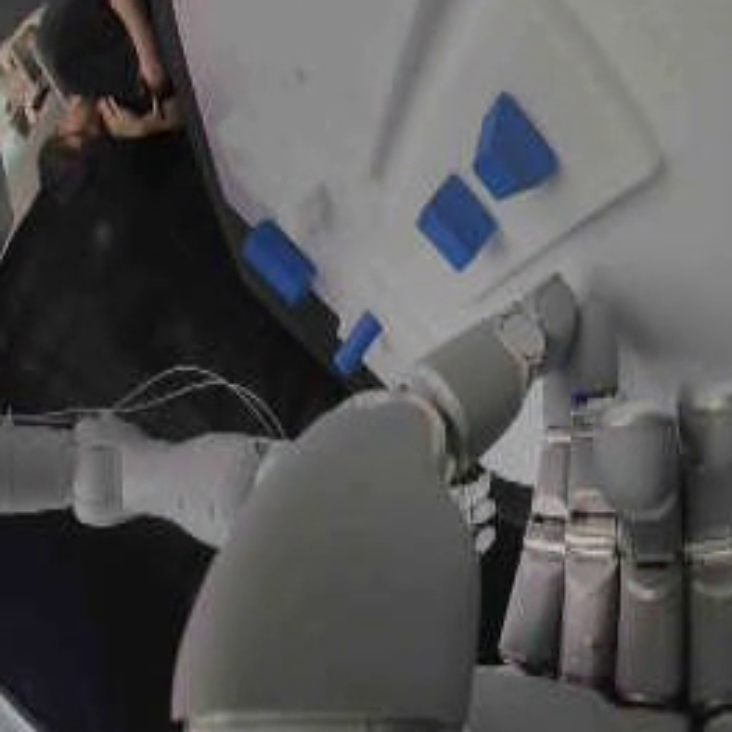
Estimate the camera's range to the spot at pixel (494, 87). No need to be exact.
4 inches.
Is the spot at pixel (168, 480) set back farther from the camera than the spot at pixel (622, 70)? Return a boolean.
True
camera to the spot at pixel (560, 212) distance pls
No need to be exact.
4 inches.
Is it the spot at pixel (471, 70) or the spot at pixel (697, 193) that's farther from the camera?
The spot at pixel (471, 70).
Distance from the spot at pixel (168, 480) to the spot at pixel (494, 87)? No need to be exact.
18 inches.
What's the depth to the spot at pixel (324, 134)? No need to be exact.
6 inches.
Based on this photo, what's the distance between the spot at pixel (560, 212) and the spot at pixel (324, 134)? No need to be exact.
4 inches.
